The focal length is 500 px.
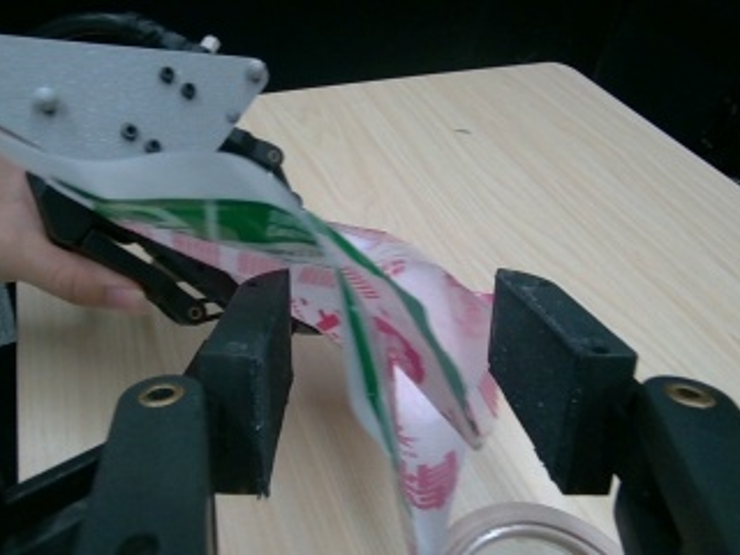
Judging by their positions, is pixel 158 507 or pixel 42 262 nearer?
pixel 158 507

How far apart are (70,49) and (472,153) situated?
0.385 metres

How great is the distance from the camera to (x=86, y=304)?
0.650 ft

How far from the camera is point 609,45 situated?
56.62 inches

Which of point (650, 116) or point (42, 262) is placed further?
point (650, 116)

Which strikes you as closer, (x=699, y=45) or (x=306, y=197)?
(x=306, y=197)

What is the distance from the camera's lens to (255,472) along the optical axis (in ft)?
0.229

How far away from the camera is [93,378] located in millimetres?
267

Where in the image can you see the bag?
(380,336)

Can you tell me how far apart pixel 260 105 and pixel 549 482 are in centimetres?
39.4

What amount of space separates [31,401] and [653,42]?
162.0 cm

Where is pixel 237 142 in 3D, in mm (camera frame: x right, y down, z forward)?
(-57, -58, 214)

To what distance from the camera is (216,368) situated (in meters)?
0.068

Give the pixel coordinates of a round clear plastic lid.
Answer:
(523, 539)

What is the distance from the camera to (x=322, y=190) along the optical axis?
39.8 cm

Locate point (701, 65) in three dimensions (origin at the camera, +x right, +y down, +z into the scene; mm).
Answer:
(870, -556, 1348)

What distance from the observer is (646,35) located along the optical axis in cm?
137.7

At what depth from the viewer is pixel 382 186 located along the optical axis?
413mm

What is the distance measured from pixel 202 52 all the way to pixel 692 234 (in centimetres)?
42.0
